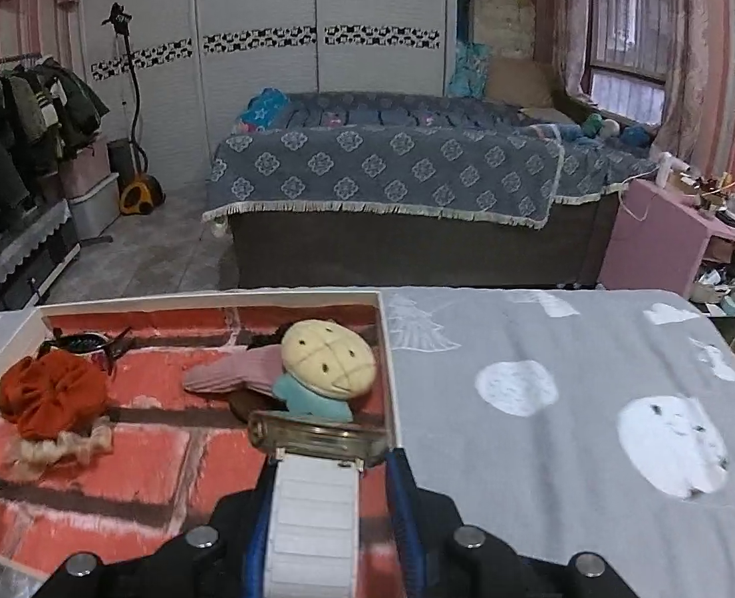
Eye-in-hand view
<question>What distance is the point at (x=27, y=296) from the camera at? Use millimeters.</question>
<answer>Depth: 1581 mm.</answer>
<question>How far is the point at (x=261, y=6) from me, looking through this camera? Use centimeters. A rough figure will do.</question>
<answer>The point at (x=261, y=6) sits about 254 cm away.</answer>
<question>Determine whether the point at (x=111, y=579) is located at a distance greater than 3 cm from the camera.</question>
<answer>yes</answer>
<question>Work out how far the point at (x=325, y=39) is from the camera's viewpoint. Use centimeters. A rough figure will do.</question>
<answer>Somewhere near 277 cm.</answer>
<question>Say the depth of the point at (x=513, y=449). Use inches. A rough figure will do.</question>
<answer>The point at (x=513, y=449) sits about 9 in away.</answer>
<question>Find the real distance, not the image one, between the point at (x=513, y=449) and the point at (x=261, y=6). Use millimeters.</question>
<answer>Just about 3443 mm.</answer>
